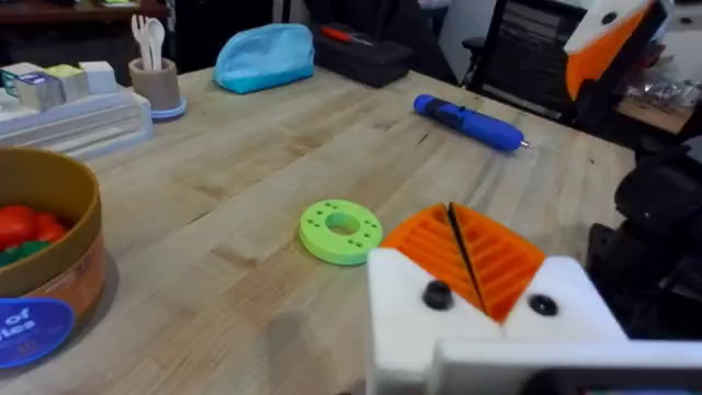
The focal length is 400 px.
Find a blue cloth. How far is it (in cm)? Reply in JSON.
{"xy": [267, 55], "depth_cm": 71.2}
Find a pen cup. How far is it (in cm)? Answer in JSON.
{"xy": [155, 82], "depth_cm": 53.8}
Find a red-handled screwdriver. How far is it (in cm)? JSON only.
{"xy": [330, 32], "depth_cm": 85.5}
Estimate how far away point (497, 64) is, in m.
1.749
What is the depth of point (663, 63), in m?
1.775
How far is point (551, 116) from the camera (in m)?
1.711
